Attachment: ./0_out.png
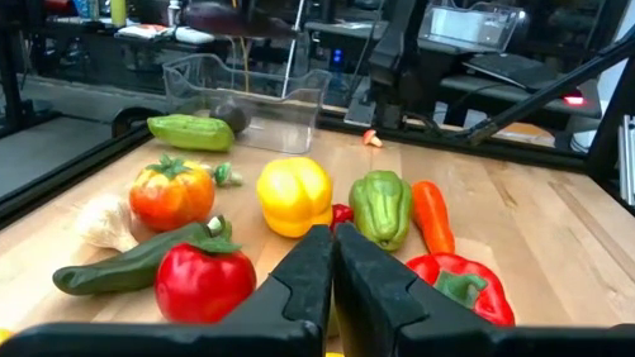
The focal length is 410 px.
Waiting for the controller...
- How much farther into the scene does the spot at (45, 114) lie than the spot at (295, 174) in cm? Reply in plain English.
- Approximately 252.6 centimeters.
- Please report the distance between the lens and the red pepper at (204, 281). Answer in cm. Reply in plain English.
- Approximately 27.8 centimeters.
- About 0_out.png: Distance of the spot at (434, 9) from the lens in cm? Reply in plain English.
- Looks like 121.7 centimeters.
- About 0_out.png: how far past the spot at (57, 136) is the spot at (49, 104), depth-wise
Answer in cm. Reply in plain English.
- The spot at (49, 104) is farther by 50.9 centimeters.
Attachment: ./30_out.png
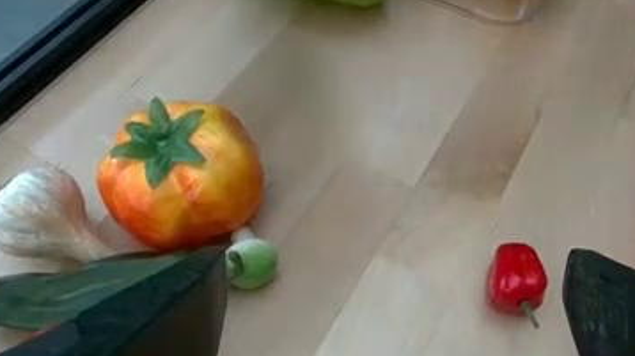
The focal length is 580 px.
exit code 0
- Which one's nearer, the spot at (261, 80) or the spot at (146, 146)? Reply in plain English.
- It's the spot at (146, 146).
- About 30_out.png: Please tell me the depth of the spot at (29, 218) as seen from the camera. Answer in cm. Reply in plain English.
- About 28.7 centimeters from the camera.
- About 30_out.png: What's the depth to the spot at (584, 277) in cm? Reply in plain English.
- The camera is 9.6 centimeters from the spot at (584, 277).
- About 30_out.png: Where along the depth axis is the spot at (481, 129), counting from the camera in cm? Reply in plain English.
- 36.3 centimeters.
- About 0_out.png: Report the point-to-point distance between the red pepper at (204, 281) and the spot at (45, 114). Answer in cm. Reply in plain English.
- ~336.0 centimeters
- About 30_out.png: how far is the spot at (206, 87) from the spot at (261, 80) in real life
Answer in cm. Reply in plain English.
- About 3.6 centimeters.
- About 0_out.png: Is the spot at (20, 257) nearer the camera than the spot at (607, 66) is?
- Yes
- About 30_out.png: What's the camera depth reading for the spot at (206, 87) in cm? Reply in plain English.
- About 38.3 centimeters.
